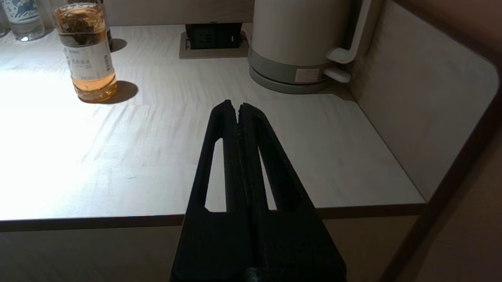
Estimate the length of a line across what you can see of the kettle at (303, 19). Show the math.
Physical size: about 16.7 cm
Opposite edges: (254, 12), (372, 31)
Apparent size = sqrt((372 - 254)^2 + (31 - 12)^2) = 120 px
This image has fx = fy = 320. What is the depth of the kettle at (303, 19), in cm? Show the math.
Depth = focal length * physical size / apparent size = 320 * 16.7 / 120 = 44.5 cm
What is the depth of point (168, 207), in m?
0.332
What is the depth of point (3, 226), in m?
0.319
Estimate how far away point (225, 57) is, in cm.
60.1
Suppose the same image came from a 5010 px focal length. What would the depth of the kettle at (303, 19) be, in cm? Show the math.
Depth = focal length * physical size / apparent size = 5010 * 16.7 / 120 = 697.2 cm
